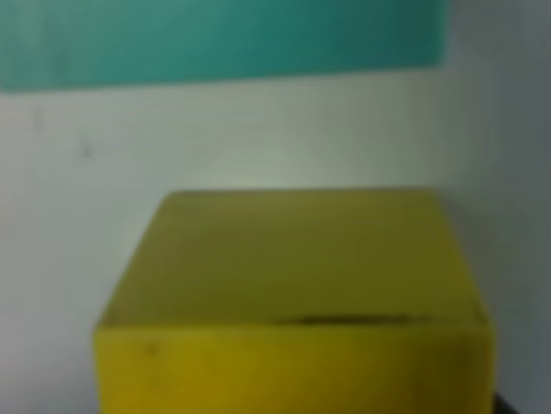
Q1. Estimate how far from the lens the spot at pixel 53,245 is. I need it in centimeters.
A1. 11.7 cm

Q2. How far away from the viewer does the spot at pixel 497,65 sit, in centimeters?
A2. 10.8 cm

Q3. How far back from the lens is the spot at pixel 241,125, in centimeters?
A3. 11.2 cm

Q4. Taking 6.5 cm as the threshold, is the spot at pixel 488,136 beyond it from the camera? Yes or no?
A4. yes

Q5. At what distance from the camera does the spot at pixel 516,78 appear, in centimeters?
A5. 10.9 cm

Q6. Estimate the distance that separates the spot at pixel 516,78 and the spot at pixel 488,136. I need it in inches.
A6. 0.3 in

